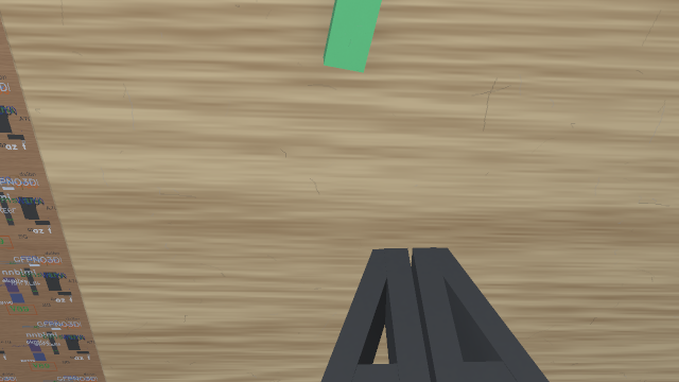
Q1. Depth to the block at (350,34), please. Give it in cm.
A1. approx. 26.6 centimetres

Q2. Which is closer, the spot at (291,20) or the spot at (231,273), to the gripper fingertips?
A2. the spot at (291,20)

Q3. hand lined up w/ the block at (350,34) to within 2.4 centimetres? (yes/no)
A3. no

